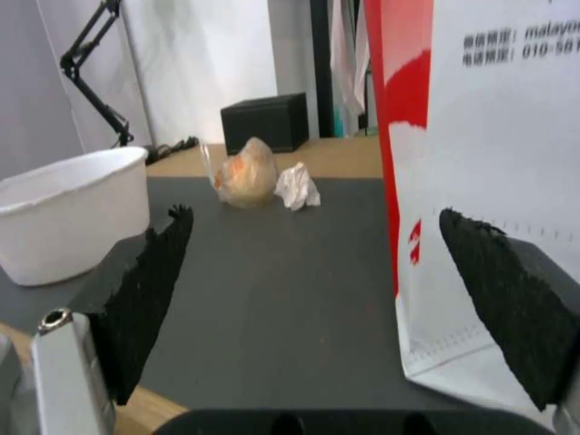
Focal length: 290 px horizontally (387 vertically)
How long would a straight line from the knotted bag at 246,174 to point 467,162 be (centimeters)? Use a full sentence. Between the knotted bag at 246,174 and point 467,162, the distance is 36.0 cm.
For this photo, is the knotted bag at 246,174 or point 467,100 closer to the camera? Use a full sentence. Depth-wise, of the knotted bag at 246,174 and point 467,100, the nearer is point 467,100.
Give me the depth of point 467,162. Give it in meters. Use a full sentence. The distance from the camera to point 467,162 is 0.156 m.
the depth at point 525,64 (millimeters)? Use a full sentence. Looking through the camera, point 525,64 is about 134 mm away.
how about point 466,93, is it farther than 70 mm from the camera Yes
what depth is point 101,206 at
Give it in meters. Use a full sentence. The estimated depth of point 101,206 from the camera is 0.386 m.
